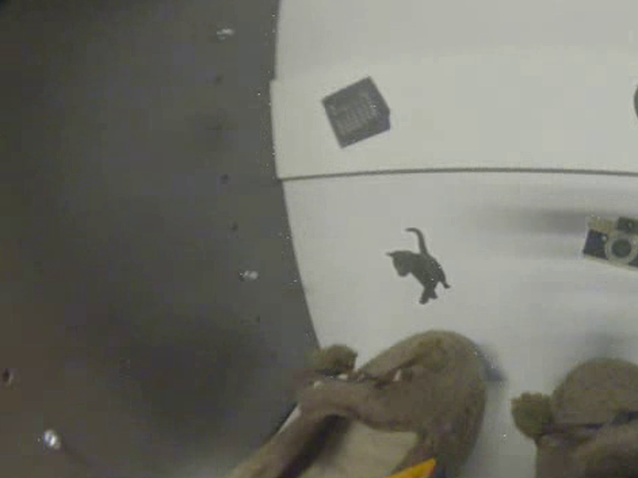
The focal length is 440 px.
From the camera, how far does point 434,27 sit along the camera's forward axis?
209 millimetres

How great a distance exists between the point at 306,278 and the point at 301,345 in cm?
5.2

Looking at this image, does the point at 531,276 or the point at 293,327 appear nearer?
the point at 531,276

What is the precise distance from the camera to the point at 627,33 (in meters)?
0.16

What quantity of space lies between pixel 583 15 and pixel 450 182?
0.405 feet

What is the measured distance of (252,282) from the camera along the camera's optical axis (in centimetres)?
25.9

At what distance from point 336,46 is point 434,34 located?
0.06 meters

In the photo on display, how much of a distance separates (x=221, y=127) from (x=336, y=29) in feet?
0.29

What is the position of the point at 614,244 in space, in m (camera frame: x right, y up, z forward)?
(0.147, 0.001, 0.188)

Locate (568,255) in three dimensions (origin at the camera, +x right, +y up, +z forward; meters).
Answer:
(0.127, -0.007, 0.202)

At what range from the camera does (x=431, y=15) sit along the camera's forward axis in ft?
0.68

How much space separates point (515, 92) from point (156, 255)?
7.44 inches

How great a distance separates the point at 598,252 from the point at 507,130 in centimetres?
8.7

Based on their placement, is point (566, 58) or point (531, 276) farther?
point (531, 276)

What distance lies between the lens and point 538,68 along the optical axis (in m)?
0.19

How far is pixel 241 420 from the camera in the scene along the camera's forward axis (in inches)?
9.28

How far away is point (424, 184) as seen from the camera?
0.23 meters

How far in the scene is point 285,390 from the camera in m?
0.28

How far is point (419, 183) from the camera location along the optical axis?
9.20 inches

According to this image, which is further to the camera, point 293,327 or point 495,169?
point 293,327

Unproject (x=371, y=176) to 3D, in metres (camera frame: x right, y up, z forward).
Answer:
(0.028, 0.039, 0.247)

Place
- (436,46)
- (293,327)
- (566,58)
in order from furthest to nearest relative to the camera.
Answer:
(293,327) → (436,46) → (566,58)

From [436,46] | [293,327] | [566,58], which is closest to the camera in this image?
[566,58]
